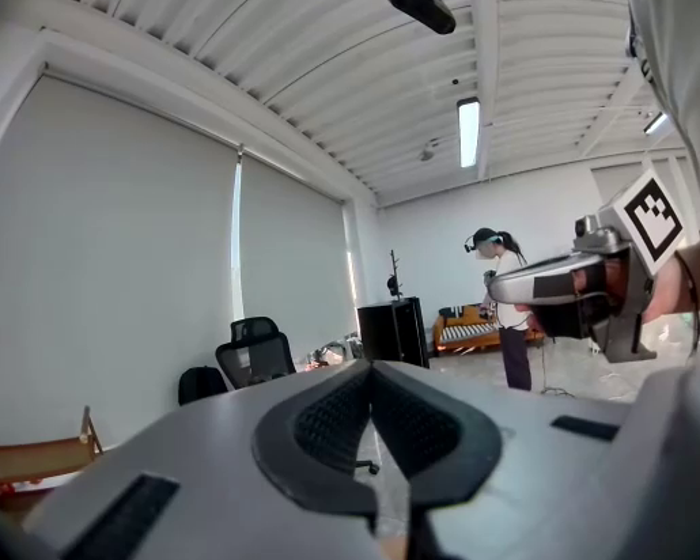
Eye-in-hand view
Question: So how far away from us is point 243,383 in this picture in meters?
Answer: That's 1.18 m.

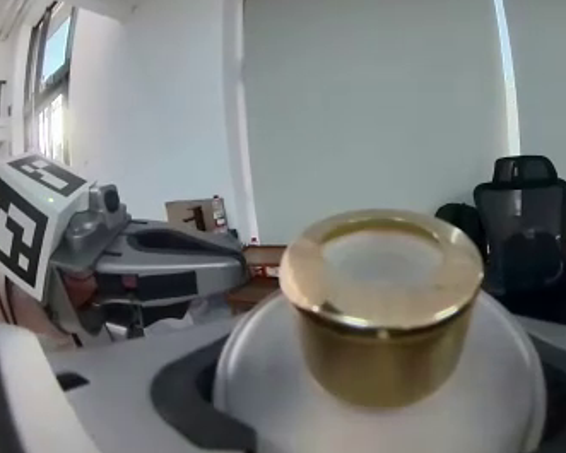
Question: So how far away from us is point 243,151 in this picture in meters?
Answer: That's 1.90 m.

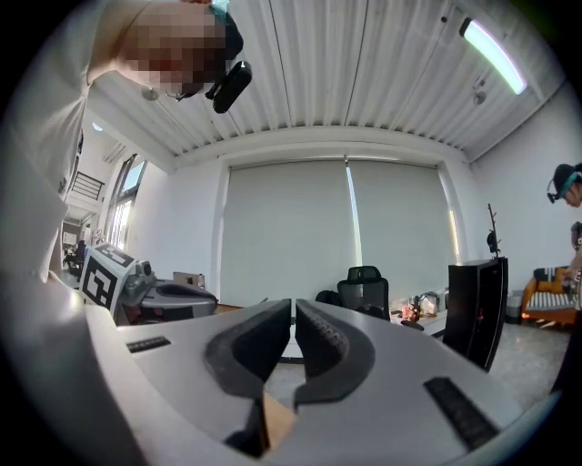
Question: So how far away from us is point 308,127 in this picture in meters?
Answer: That's 1.66 m.

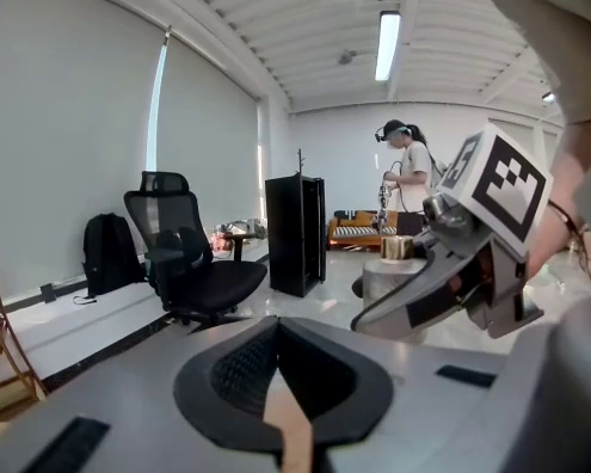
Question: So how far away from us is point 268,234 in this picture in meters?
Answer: That's 1.68 m.

